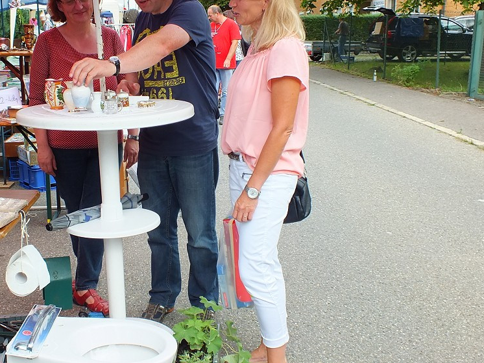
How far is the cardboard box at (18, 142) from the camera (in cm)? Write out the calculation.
Endpoints: (6, 157), (31, 136)
True size: about 35.4 cm
Size in pixels = sqrt((31 - 6)^2 + (157 - 136)^2) = 33 px
Focal length: about 600 px
Depth = focal length * true size / size in pixels = 600 * 35.4 / 33 = 643.6 cm
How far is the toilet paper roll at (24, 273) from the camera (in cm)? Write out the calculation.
Endpoints: (23, 246), (42, 289)
True size: about 19.2 cm
Size in pixels = sqrt((42 - 23)^2 + (289 - 246)^2) = 47 px
Depth = focal length * true size / size in pixels = 600 * 19.2 / 47 = 245.1 cm
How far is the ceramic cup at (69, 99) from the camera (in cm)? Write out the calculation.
Endpoints: (66, 88), (71, 111)
True size: about 9.3 cm
Size in pixels = sqrt((71 - 66)^2 + (111 - 88)^2) = 24 px
Depth = focal length * true size / size in pixels = 600 * 9.3 / 24 = 232.5 cm
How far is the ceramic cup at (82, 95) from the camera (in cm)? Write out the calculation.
Endpoints: (81, 85), (81, 109)
True size: about 9.3 cm
Size in pixels = 109 - 85 = 24 px
Depth = focal length * true size / size in pixels = 600 * 9.3 / 24 = 232.5 cm
